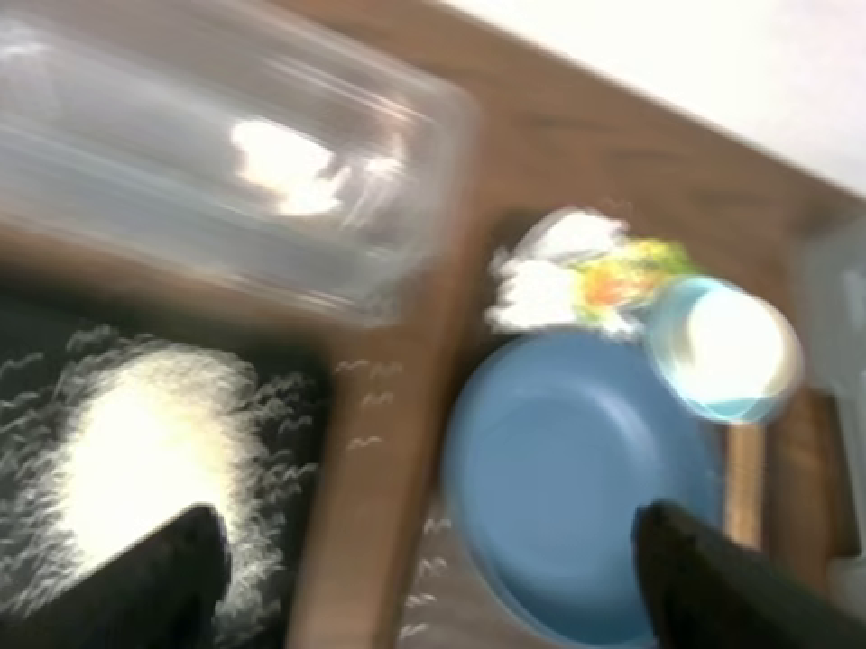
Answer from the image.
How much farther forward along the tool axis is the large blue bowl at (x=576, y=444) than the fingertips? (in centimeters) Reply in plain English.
Along where the gripper points, the separation between its tips and the large blue bowl at (x=576, y=444) is 28.0 cm.
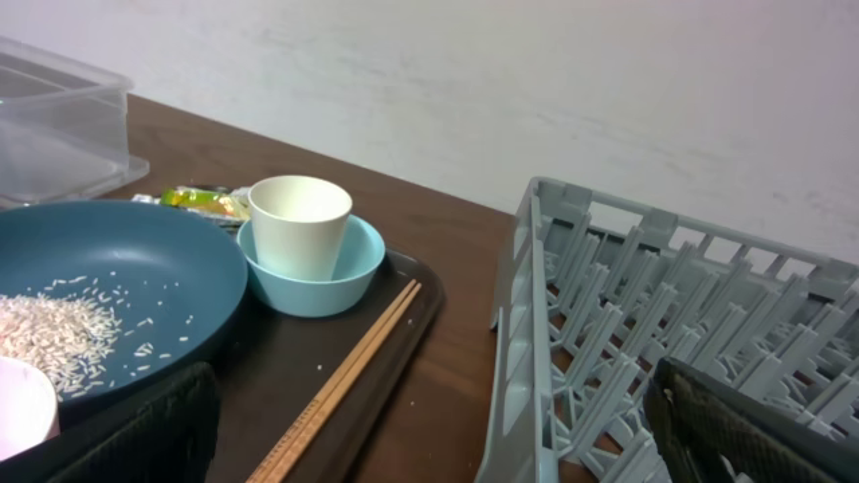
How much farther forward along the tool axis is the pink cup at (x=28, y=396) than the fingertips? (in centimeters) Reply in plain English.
Along where the gripper points, the separation between its tips and the pink cup at (x=28, y=396) is 4.8 cm.
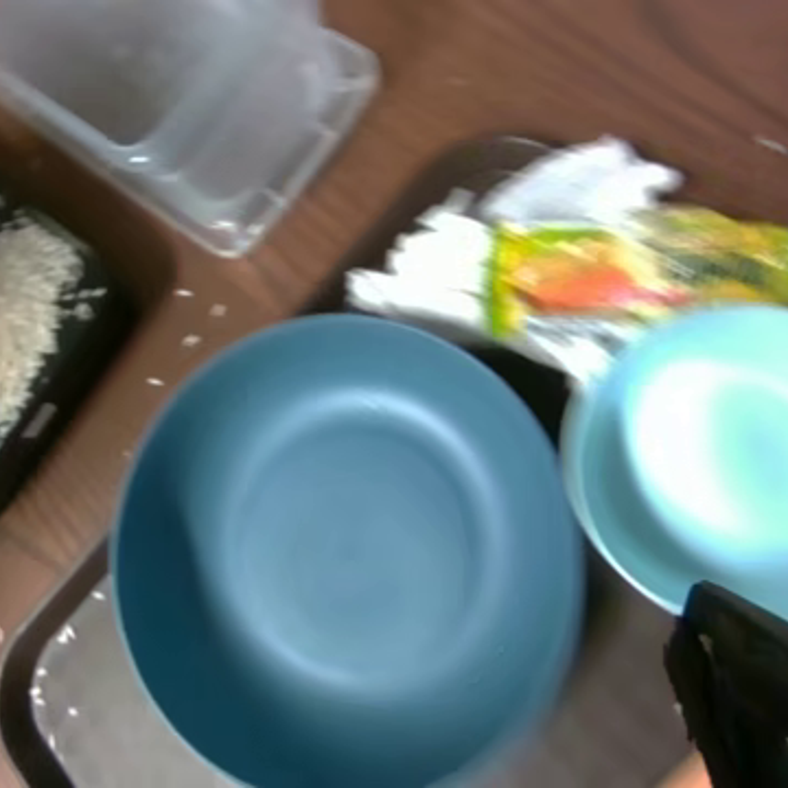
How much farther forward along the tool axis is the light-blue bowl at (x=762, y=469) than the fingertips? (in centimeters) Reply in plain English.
Along where the gripper points, the separation between its tips and the light-blue bowl at (x=762, y=469) is 17.3 cm.
